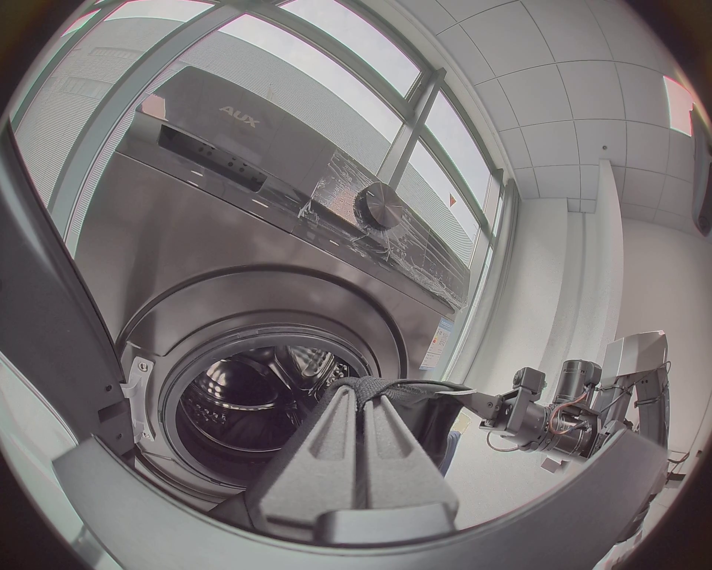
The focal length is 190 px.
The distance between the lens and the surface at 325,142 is 0.18 m.
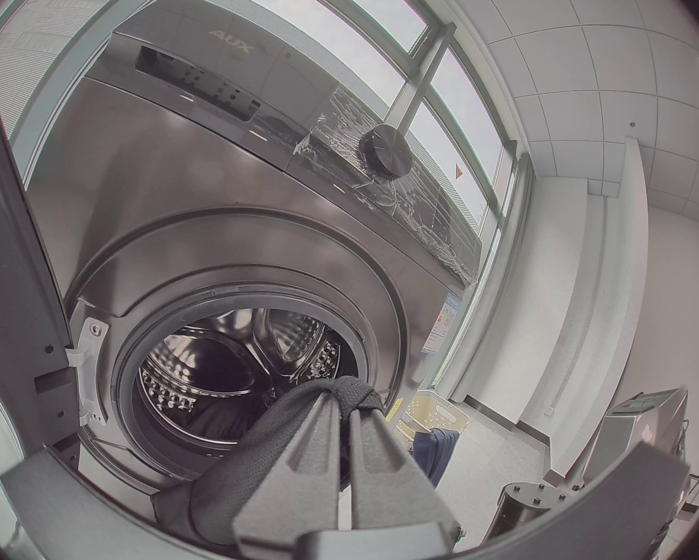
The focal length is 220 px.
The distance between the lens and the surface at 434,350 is 0.37 m.
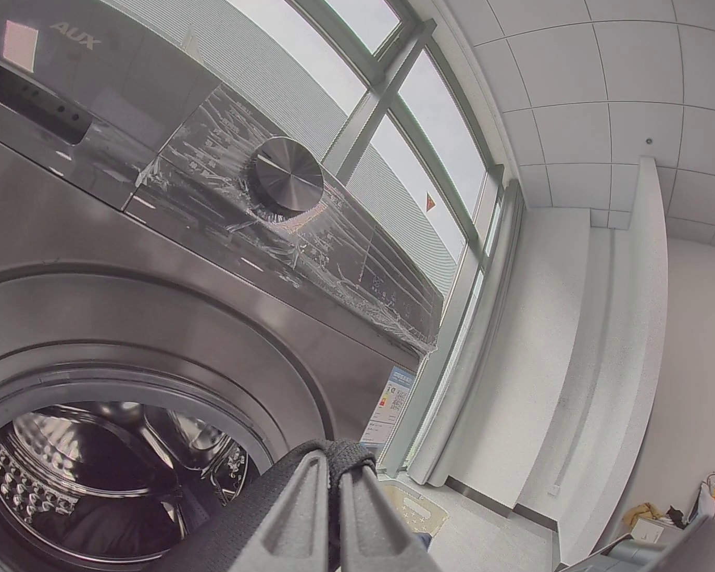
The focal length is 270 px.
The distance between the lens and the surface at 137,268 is 0.13 m.
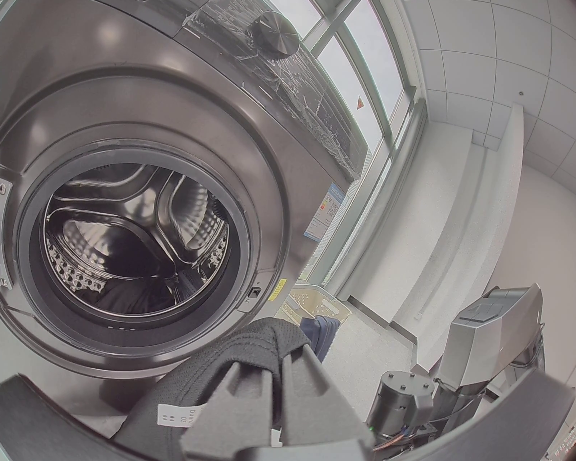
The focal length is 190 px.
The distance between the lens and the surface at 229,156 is 0.20 m.
